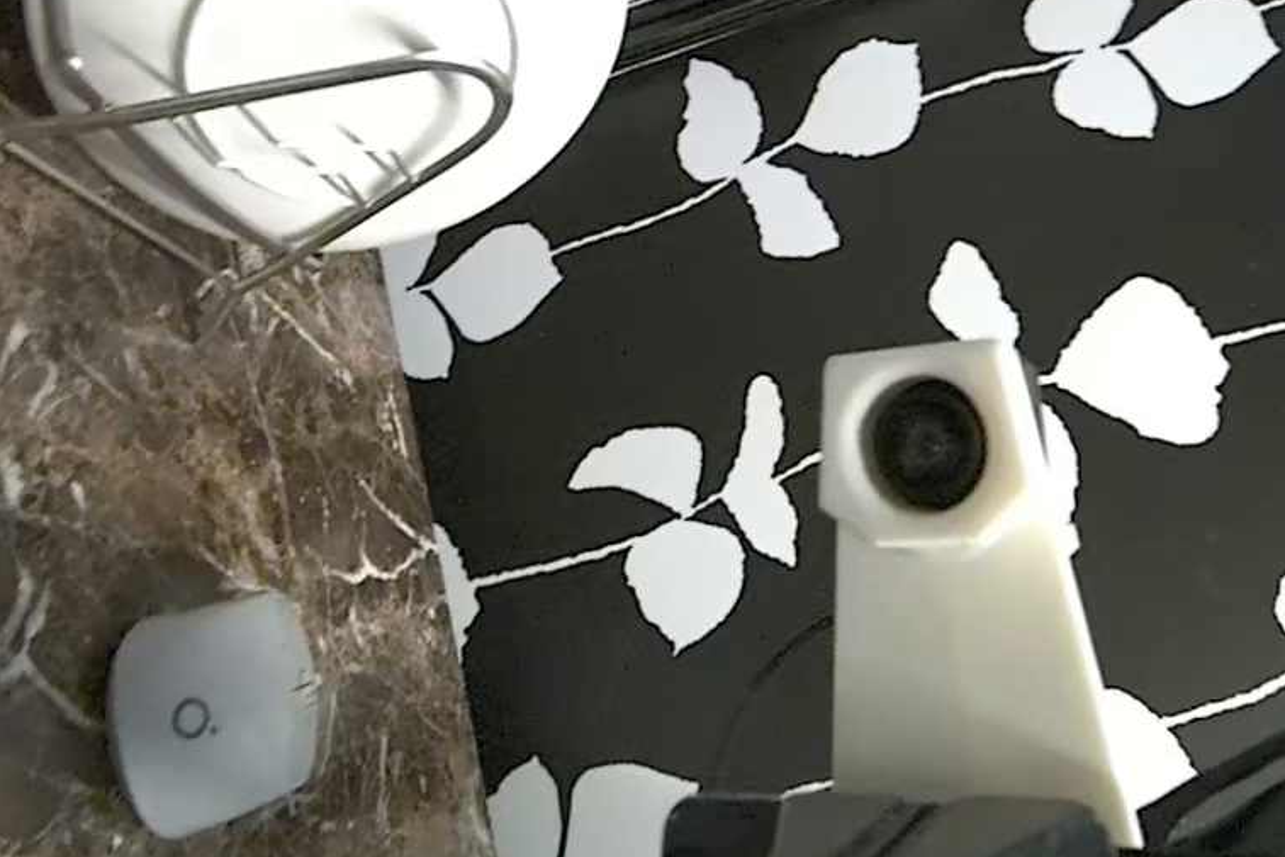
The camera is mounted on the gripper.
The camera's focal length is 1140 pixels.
Q1. Is the white wireless mouse at (213, 715) small enough across to fit a 4 centimetres opening? Answer in JSON.
A1. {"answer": false}

Q2. How far does the camera sit from the white wireless mouse at (213, 715)? I need it in cm. Answer in JSON.
A2. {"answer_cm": 34.0}

